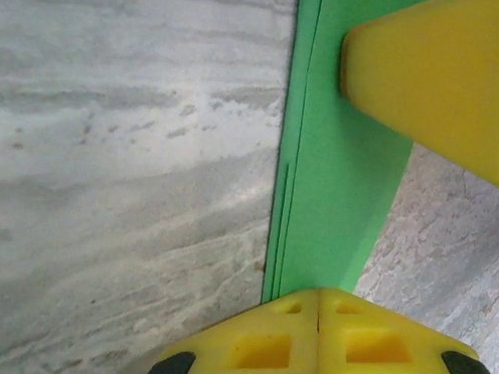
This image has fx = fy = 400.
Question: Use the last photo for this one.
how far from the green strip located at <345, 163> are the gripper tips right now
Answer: 3.6 centimeters

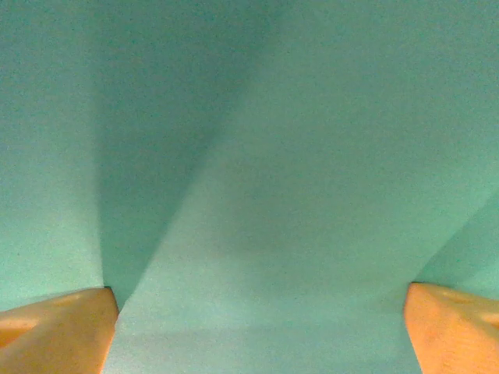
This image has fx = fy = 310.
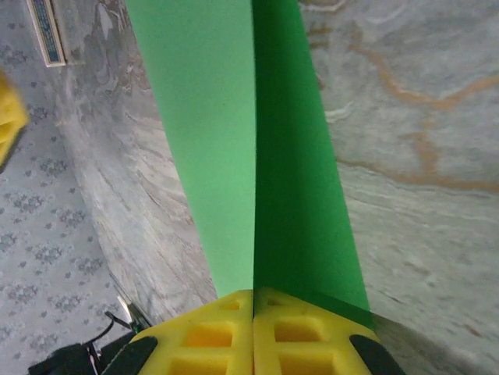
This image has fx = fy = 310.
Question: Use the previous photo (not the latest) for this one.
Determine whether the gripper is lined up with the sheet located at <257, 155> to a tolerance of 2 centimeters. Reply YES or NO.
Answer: NO

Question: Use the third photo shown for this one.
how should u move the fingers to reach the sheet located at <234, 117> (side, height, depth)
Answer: left by 0.6 centimeters, up by 4.9 centimeters, forward by 3.4 centimeters

